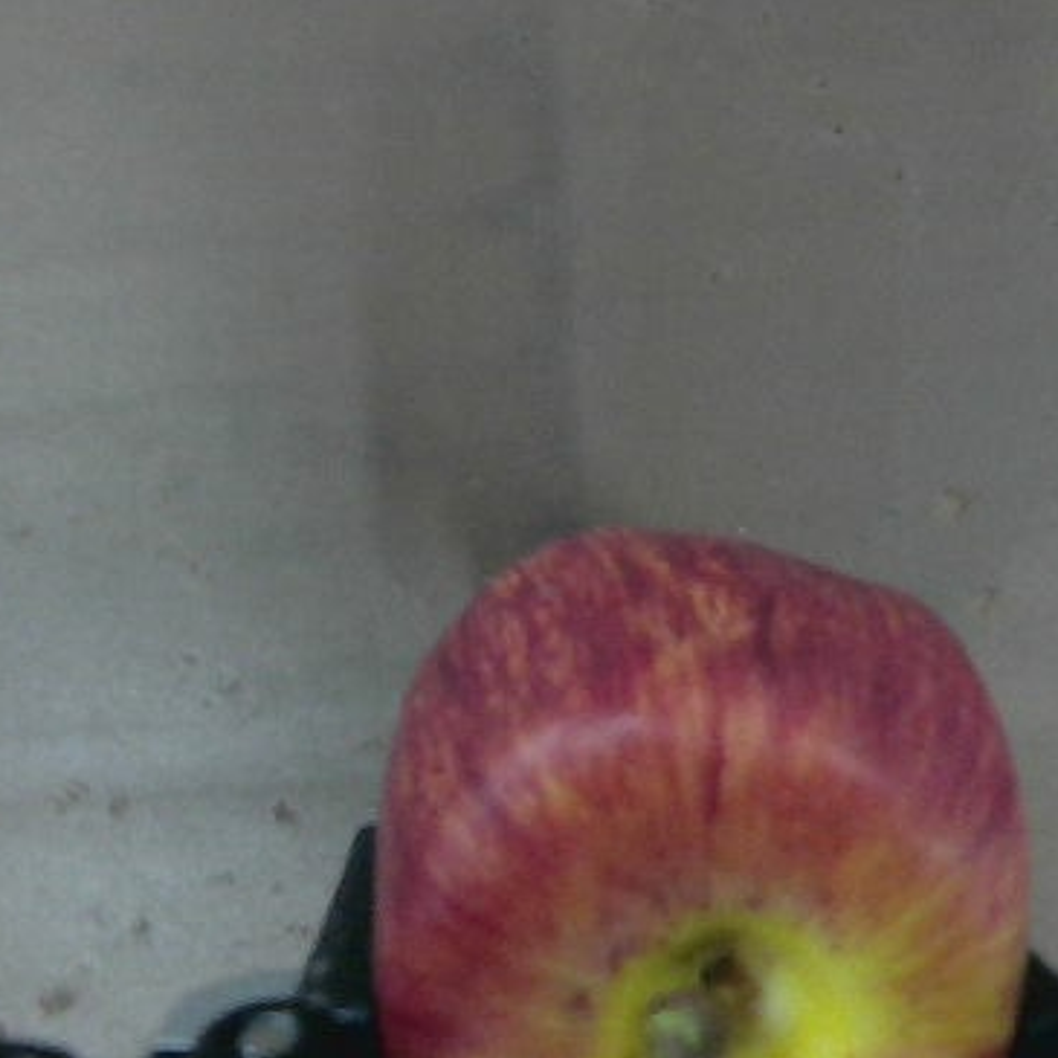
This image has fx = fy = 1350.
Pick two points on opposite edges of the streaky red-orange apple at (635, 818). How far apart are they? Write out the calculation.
True size ≈ 5.5 cm
Opposite edges: (384, 818), (1021, 818)
Size in pixels = 1021 − 384 = 637 px
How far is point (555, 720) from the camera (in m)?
0.107
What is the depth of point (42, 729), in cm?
17.9
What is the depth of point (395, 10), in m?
0.166
